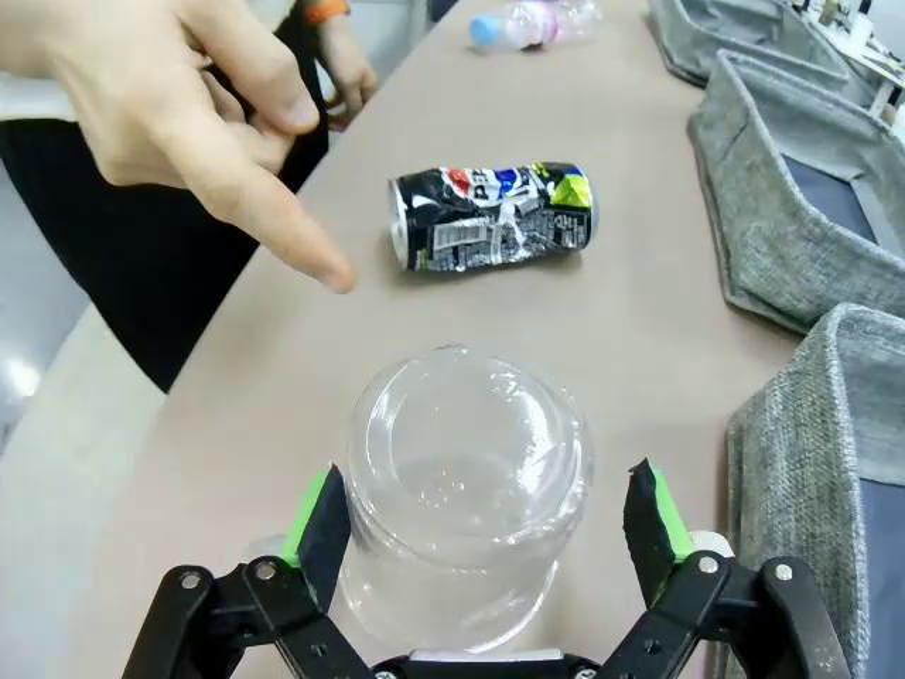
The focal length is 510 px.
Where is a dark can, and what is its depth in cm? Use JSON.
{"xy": [460, 219], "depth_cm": 26.0}
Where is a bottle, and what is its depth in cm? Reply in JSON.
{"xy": [523, 24], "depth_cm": 46.0}
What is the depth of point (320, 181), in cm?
33.2
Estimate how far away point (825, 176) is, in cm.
39.9
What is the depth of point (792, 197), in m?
0.227
